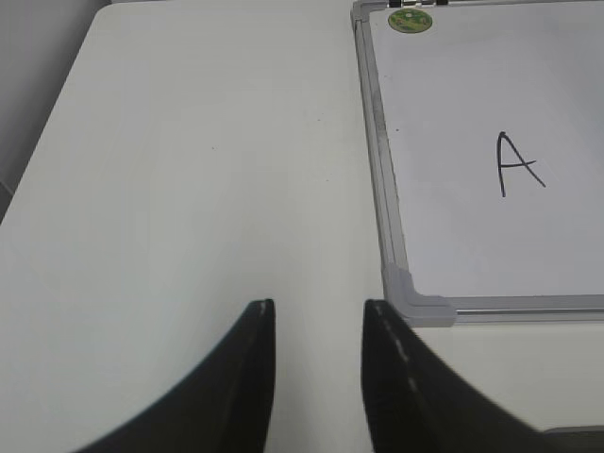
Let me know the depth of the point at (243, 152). 18.7 inches.
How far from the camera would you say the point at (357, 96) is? 20.4 inches.
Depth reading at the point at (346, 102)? 20.2 inches.
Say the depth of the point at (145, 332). 14.2 inches.
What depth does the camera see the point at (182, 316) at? 14.5 inches.
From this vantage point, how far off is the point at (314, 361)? 13.5 inches.
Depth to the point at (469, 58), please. 21.3 inches.
